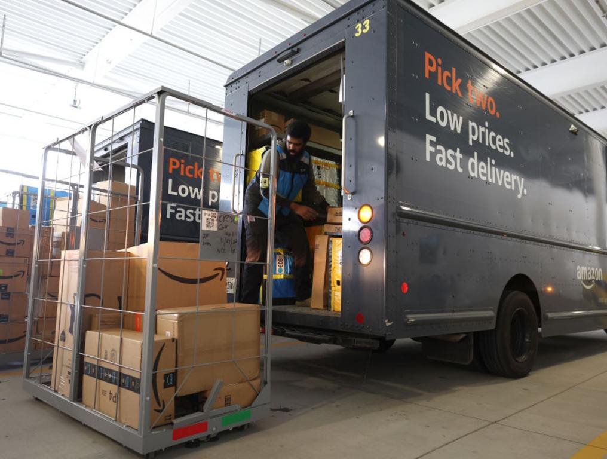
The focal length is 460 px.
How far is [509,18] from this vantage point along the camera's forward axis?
29.5ft

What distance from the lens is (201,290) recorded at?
3143 millimetres

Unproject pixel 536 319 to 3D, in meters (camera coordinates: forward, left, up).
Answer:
(4.88, -2.44, -0.94)

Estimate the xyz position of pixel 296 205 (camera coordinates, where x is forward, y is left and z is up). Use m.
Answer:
(4.79, 0.07, 0.25)

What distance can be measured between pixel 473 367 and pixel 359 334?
202 centimetres

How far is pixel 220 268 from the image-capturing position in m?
3.26

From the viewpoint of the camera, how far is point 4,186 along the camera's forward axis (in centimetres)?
931

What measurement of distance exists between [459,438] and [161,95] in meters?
2.77

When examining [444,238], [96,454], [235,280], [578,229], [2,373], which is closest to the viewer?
[96,454]

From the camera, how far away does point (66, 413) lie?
312 centimetres

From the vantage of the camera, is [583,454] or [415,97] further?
[415,97]

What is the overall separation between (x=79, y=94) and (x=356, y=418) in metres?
13.5

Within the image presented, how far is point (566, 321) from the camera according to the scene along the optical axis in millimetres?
5422

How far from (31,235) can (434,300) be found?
442 cm

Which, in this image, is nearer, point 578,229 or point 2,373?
point 2,373

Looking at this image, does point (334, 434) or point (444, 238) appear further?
point (444, 238)

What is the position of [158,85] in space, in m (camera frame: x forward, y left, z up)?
(12.69, 3.97, 3.94)

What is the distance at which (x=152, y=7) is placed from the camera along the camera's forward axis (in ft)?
28.0

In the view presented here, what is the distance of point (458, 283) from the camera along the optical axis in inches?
153

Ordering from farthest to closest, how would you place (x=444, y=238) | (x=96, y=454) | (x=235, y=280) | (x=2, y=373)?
1. (x=2, y=373)
2. (x=444, y=238)
3. (x=235, y=280)
4. (x=96, y=454)

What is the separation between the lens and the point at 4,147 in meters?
17.3

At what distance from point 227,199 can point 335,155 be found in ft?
7.19

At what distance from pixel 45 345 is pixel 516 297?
4839 millimetres
